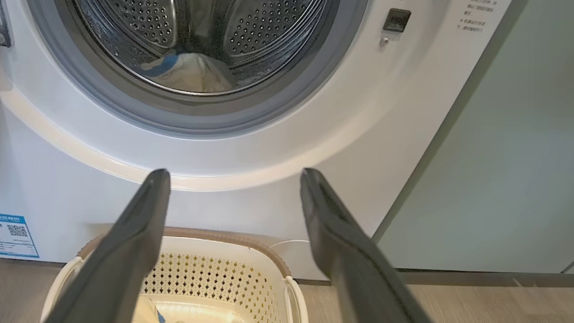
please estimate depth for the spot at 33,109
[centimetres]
I'd say 35.1 centimetres.
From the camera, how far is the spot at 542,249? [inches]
It's about 25.7 inches away.
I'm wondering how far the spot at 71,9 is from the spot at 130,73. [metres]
My estimate is 0.104 metres.
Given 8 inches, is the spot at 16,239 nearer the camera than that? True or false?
False.
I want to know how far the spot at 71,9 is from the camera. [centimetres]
About 31.6 centimetres from the camera.
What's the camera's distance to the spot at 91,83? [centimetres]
Depth: 34.6 centimetres.
